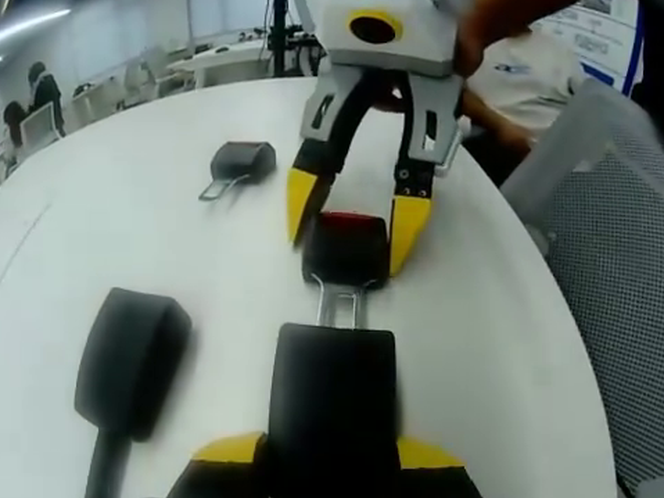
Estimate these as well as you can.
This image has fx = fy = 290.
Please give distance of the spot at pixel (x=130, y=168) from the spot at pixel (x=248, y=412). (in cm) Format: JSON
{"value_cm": 34.5}
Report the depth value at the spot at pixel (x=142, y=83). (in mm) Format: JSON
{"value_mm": 2875}
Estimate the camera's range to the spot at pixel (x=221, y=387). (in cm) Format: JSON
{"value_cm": 13.0}
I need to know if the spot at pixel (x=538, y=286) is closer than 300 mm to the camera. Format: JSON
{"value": true}
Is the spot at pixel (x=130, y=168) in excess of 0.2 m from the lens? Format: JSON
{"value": true}
